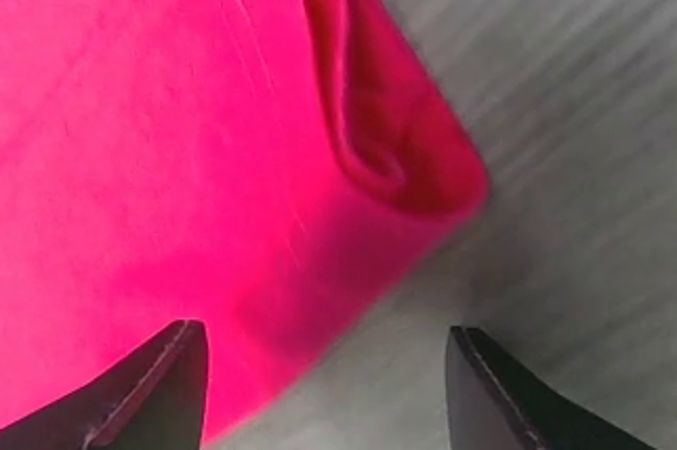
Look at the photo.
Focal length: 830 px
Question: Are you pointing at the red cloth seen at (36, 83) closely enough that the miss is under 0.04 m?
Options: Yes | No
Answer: No

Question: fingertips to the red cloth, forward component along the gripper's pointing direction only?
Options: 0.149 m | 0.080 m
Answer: 0.080 m

